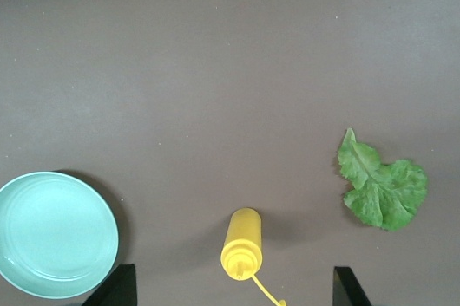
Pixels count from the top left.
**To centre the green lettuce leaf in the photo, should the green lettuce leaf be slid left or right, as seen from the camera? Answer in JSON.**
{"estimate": "left"}

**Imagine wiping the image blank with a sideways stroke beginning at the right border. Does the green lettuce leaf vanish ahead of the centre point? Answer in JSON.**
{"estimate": "yes"}

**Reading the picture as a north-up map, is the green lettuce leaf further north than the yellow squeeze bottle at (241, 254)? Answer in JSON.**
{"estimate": "yes"}

